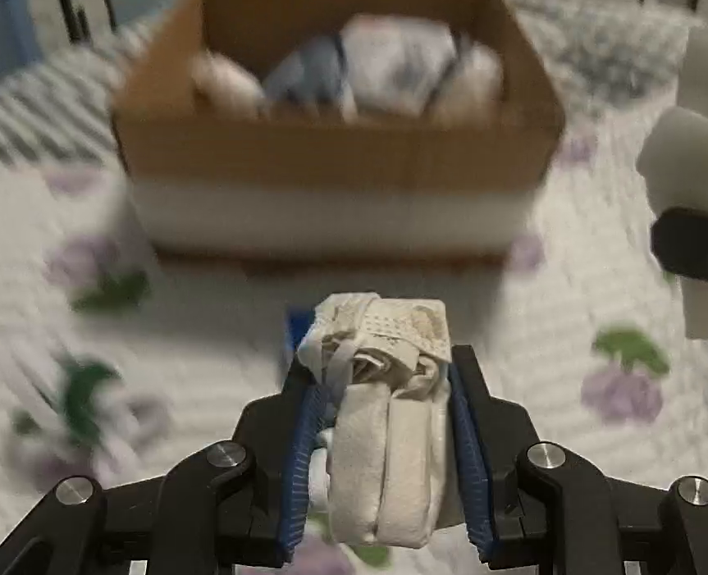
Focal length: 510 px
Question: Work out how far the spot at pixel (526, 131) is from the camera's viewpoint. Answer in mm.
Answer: About 212mm from the camera.

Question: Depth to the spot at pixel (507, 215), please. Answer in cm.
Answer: Its depth is about 25.8cm.

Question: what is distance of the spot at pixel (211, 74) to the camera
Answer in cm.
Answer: About 31.8cm.

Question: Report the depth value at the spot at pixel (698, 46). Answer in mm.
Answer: The spot at pixel (698, 46) sits about 108mm away.

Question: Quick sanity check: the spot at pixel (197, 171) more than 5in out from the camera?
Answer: yes

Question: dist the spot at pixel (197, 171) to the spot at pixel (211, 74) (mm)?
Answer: ~137mm

